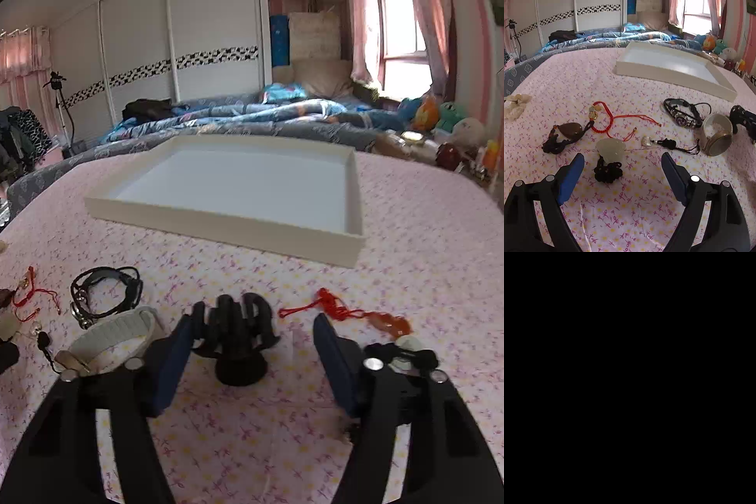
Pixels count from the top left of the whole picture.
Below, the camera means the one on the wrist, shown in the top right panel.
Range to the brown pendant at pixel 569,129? about 14.7 cm
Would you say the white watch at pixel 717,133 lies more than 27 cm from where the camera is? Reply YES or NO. NO
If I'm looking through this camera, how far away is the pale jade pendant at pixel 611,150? about 13.0 cm
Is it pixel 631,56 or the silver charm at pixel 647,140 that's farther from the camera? pixel 631,56
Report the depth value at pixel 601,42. about 61.9 cm
